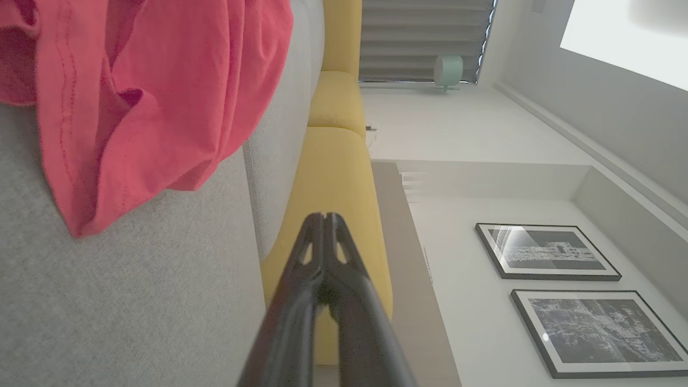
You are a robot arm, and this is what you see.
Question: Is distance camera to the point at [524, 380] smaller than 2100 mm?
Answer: yep

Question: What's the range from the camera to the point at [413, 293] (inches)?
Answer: about 47.6 in

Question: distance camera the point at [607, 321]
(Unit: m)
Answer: about 1.426 m

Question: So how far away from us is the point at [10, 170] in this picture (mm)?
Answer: about 110 mm

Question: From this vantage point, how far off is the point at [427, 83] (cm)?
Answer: about 372.7 cm

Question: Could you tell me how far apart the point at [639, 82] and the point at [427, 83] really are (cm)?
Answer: about 196.9 cm

